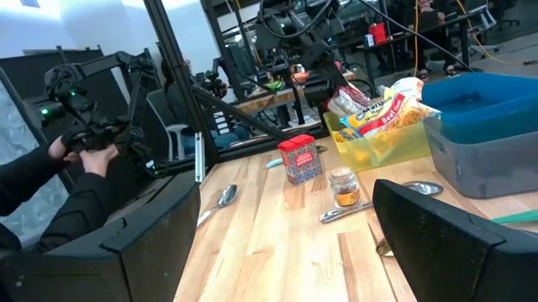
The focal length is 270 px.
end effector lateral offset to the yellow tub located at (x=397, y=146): 22 centimetres right
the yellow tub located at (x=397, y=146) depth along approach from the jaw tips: 36 centimetres
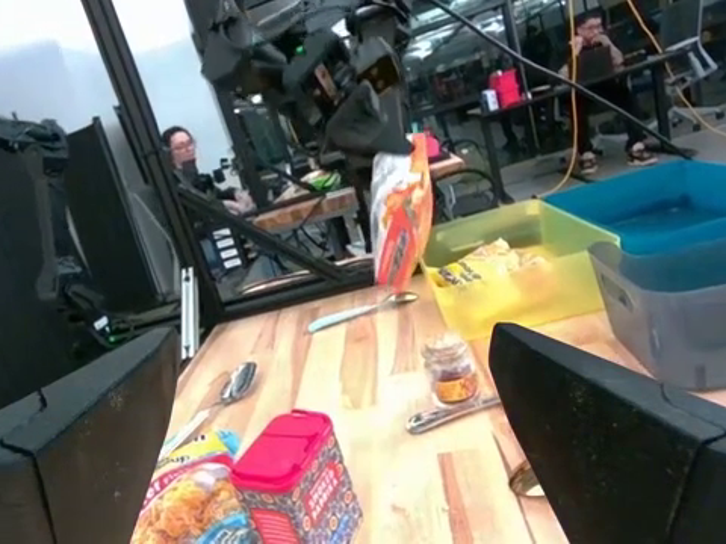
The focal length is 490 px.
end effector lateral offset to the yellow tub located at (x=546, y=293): 23 centimetres right
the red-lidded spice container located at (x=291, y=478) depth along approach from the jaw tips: 12 centimetres
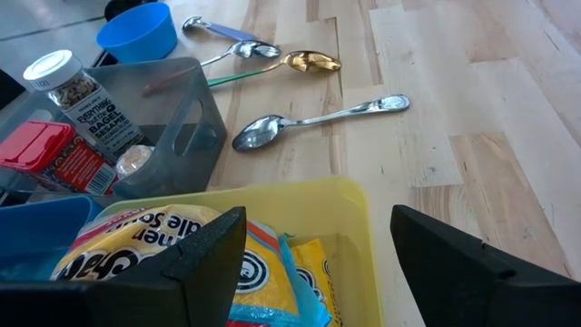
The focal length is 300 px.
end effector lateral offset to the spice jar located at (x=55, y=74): 20 centimetres left
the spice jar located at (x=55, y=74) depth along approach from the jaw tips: 15 centimetres
